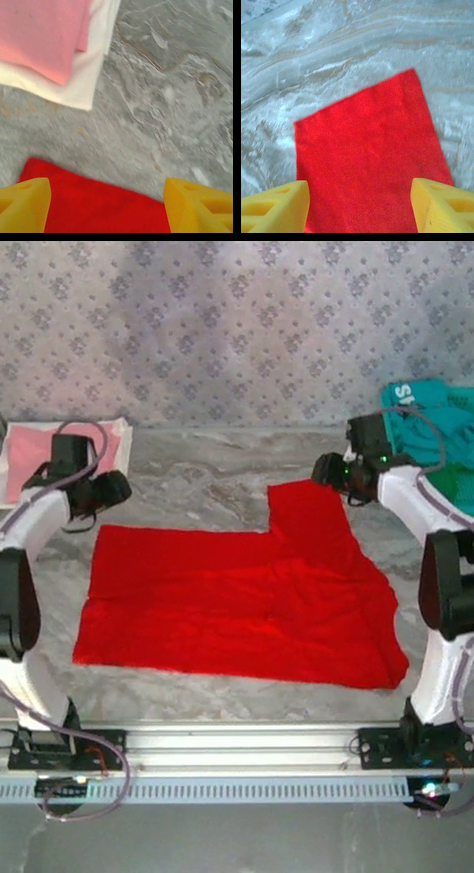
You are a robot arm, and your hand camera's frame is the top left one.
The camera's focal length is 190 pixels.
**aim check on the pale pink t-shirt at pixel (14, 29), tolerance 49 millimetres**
No

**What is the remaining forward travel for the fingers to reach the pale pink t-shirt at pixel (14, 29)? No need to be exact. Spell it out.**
Ninety-six millimetres

